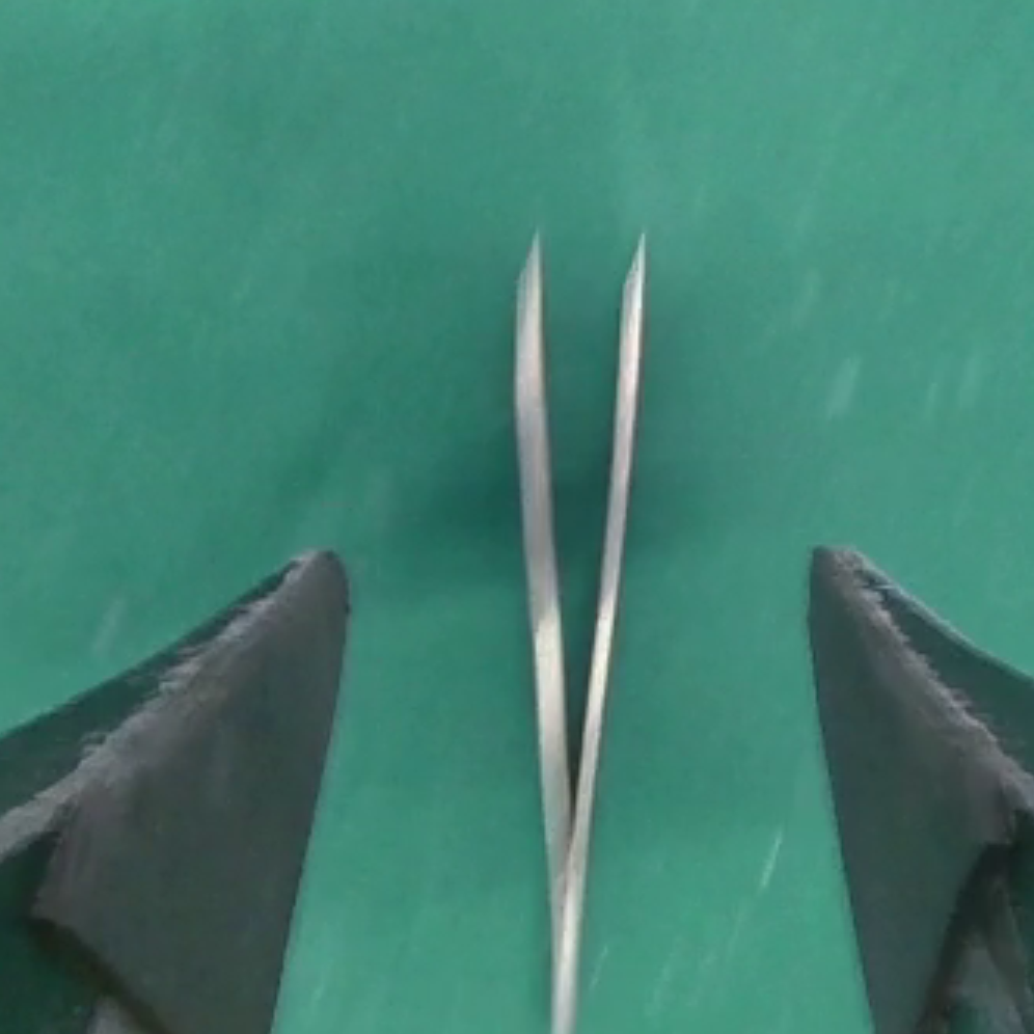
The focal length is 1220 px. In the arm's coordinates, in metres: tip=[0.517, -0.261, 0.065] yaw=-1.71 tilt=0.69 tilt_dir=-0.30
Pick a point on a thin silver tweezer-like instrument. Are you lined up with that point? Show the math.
Thin silver tweezer-like instrument: pixel (568, 811)
Where the gripper would land if lowered straight down: (557, 488)
Gap right in the picture ~ 0.002 m
Gap up in the picture ~ -0.054 m
Picture right, in the arm's axes = (cos(yaw), sin(yaw)) = (cos(-1.71), sin(-1.71)) = (-0.139, -0.990)
Picture up, in the arm's axes = (-sin(yaw), cos(yaw)) = (0.990, -0.139)
Move = gap right * picture right + gap up * picture up = 0.002 * (-0.139, -0.990) + (-0.054) * (0.990, -0.139) = (-0.054, 0.006) m
Target = tip + move = (0.517, -0.261) + (-0.054, 0.006) = (0.463, -0.255) m
Length of the move = sqrt((-0.054)**2 + 0.006**2) = 0.054 m
Lined up (within 0.02 m)? 0.054 >= 0.02, so no
